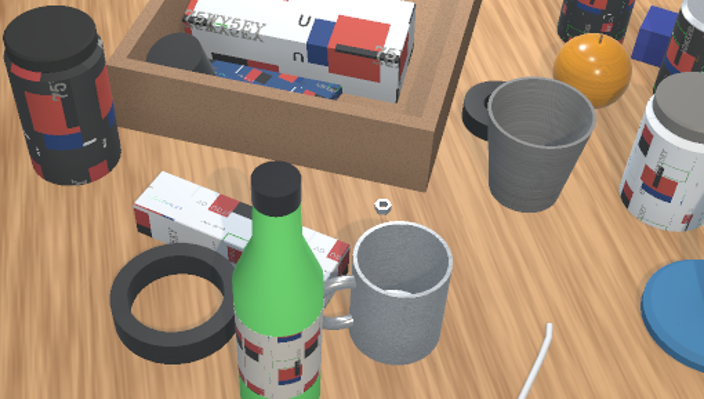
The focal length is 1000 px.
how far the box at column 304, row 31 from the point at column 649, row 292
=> Close to 390 millimeters.
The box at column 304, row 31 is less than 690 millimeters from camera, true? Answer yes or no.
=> No.
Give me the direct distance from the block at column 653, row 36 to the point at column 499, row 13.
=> It comes to 168 millimeters.
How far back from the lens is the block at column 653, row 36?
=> It's 1019 millimeters away.
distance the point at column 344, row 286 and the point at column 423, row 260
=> Close to 79 millimeters.
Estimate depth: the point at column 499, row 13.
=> 1095 millimeters, roughly.
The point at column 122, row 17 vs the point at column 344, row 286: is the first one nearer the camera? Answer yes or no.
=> No.
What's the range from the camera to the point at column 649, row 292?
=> That's 815 millimeters.
